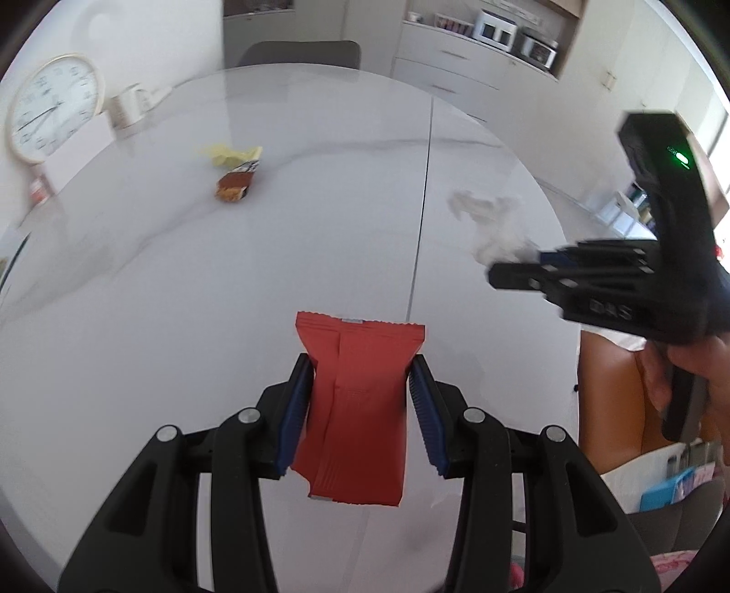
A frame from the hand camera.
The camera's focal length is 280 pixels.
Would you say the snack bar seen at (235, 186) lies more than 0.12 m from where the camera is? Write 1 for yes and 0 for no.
1
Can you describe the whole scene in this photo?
A black two-fingered gripper holds a red packet above a glossy white table with faint grey veining. Crumpled packaging lies further back on the table, and a second black gripper device is held by a hand on the right. Behind are a round clock on the left and pale cabinets with small appliances.
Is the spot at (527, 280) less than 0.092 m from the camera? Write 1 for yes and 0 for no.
0
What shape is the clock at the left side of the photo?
The clock is round.
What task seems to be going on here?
Wrappers or packets seem to be getting picked up from a table with hand-held grippers.
